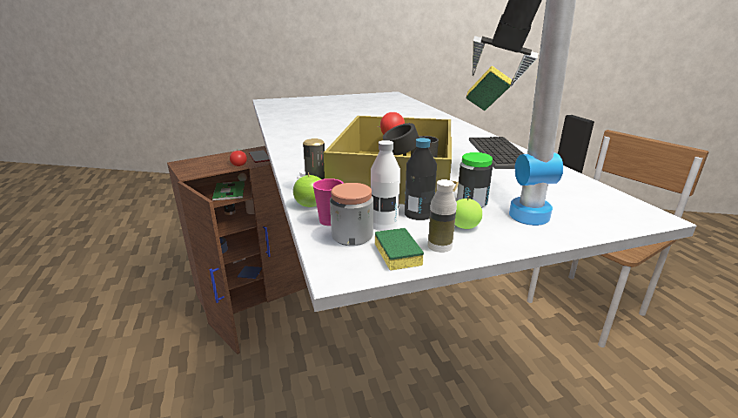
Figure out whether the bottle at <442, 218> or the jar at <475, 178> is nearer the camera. The bottle.
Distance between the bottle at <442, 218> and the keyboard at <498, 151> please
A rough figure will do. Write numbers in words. Sixty-six centimetres.
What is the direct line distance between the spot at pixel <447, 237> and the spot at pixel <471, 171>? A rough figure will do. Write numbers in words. Twenty-two centimetres.
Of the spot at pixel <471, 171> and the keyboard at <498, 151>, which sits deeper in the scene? The keyboard at <498, 151>.
